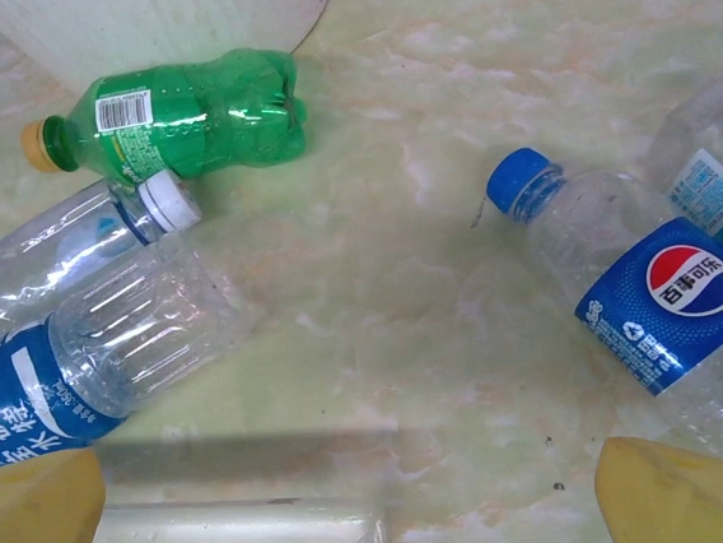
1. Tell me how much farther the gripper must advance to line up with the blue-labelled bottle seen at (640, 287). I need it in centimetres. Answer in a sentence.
The gripper's remaining advance to be level with the blue-labelled bottle seen at (640, 287) is 8.6 centimetres.
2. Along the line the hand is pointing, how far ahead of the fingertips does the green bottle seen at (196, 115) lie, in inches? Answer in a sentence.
To be level with the green bottle seen at (196, 115), the gripper must still advance 7.4 inches.
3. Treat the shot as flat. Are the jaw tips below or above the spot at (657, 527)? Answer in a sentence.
The jaw tips appear above the spot at (657, 527) in the shot.
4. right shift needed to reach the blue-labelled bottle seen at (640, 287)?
yes
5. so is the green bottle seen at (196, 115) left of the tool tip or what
yes
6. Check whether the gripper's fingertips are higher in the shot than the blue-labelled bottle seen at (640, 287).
No.
